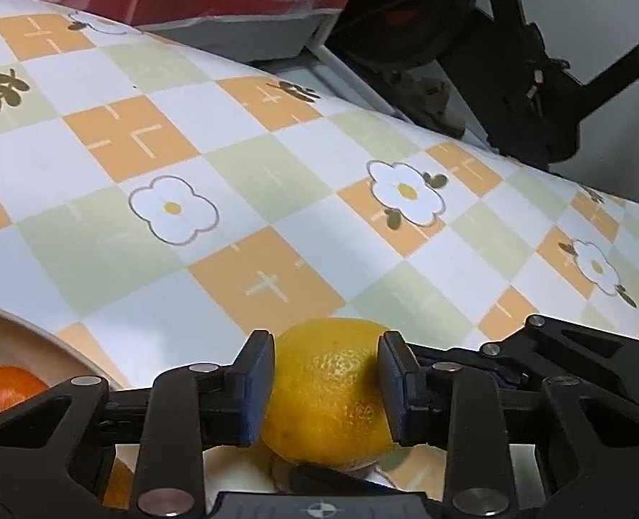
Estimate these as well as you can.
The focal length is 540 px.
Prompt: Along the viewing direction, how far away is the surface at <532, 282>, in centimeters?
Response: About 33.0cm.

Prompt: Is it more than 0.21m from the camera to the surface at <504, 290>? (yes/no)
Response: Yes

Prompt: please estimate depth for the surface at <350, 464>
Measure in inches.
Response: Estimated at 6.5in.

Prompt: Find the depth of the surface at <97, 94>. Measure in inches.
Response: 10.5in, roughly.

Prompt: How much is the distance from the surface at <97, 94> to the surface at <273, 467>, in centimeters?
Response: I get 21.1cm.

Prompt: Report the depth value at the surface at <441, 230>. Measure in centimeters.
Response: Estimated at 32.3cm.

